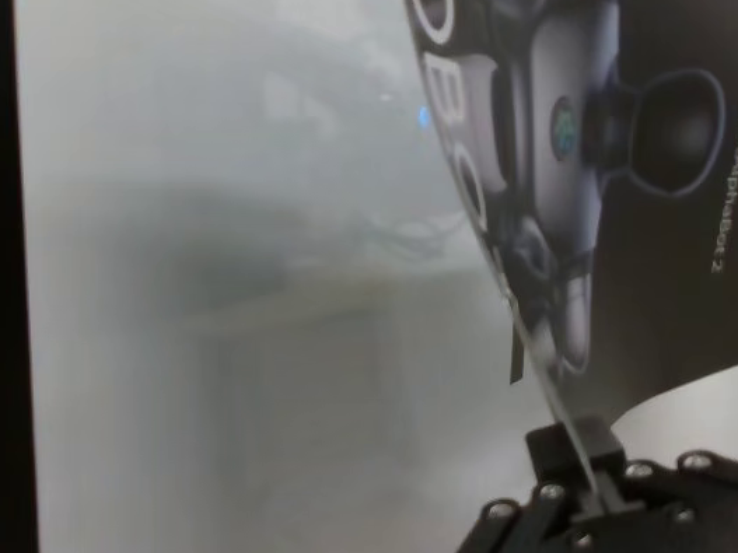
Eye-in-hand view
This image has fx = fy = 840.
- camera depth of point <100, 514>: 9.4 in.
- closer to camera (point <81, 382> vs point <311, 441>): Point <81, 382>.
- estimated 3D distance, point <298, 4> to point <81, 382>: 5.6 in.
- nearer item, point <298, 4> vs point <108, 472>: Point <108, 472>.
